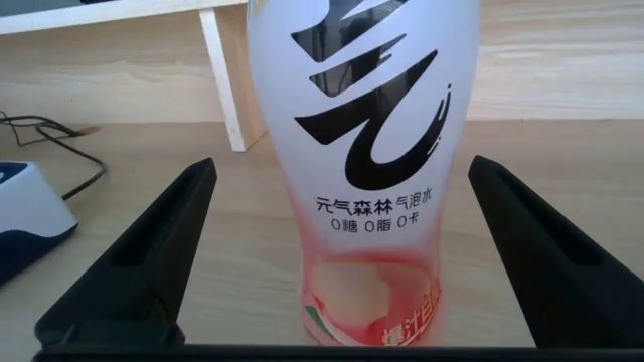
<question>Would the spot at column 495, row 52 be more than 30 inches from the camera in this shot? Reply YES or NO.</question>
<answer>NO.</answer>
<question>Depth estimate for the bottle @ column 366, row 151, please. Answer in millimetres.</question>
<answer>The depth is 88 millimetres.</answer>
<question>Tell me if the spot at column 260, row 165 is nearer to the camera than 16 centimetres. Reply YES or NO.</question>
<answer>NO.</answer>
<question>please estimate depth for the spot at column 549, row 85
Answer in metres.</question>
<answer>It's about 0.354 metres away.</answer>
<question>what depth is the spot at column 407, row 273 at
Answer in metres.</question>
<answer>About 0.116 metres.</answer>
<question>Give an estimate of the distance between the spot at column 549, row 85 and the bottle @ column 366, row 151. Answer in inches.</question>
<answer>approx 14.4 inches</answer>
